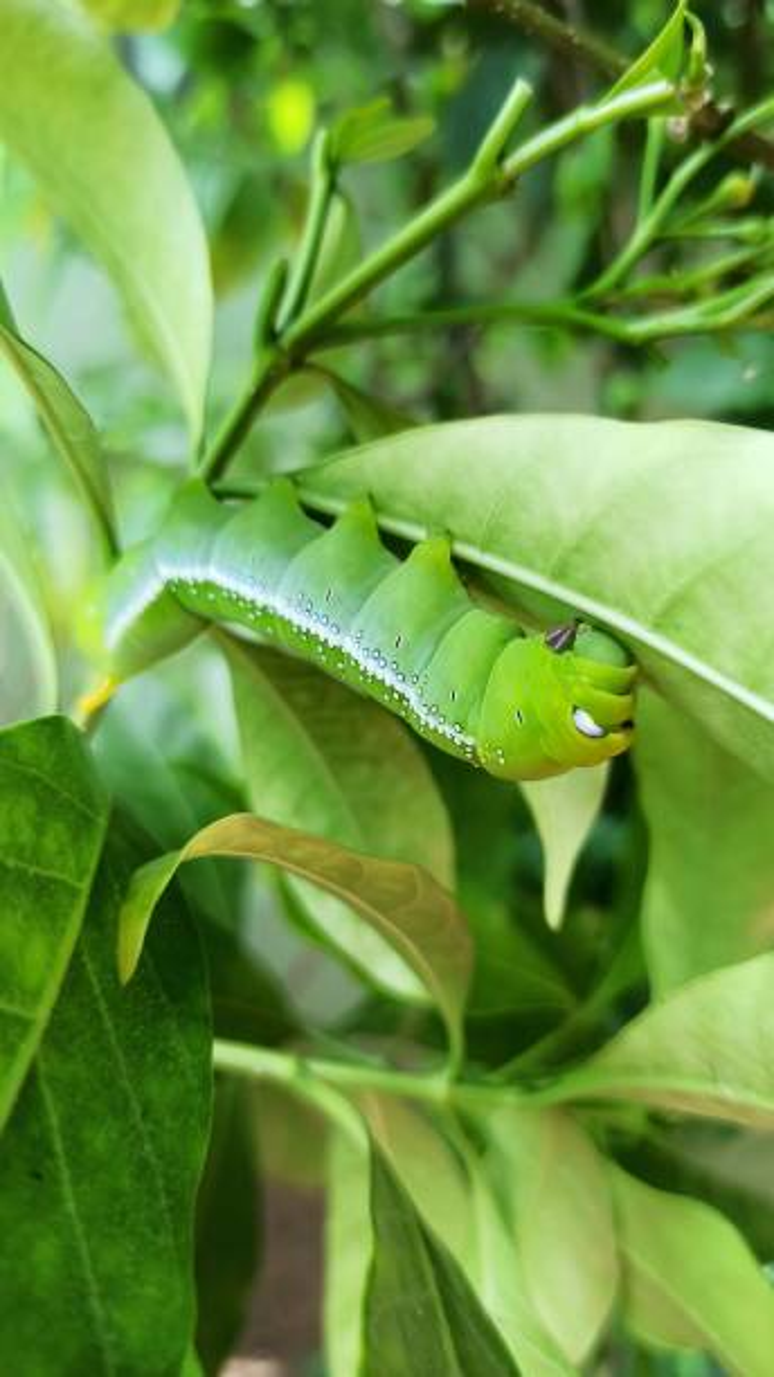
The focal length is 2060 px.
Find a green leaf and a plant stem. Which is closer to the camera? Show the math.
Green leaf: at (340, 788), depth ≈ 28.4 cm
Plant stem: at (417, 239), depth ≈ 24.6 cm
Comparison: 24.6 < 28.4
Answer: plant stem
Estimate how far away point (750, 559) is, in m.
0.208
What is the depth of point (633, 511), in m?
0.217
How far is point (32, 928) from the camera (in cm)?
22.5
